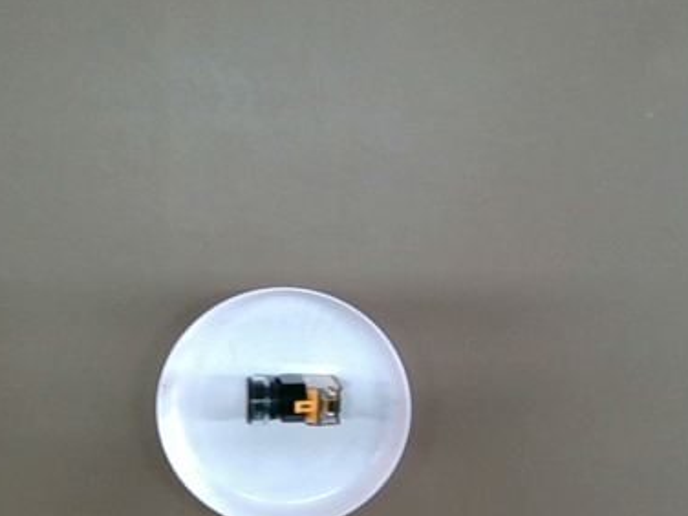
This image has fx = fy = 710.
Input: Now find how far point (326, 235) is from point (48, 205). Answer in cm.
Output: 20.1 centimetres
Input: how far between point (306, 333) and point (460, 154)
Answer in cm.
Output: 17.2 centimetres
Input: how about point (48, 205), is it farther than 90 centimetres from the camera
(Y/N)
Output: N
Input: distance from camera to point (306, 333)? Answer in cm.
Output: 52.2 centimetres
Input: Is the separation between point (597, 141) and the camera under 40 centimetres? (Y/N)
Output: N
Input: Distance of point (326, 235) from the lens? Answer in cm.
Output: 52.1 centimetres
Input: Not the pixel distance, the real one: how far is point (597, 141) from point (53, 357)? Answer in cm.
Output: 43.0 centimetres
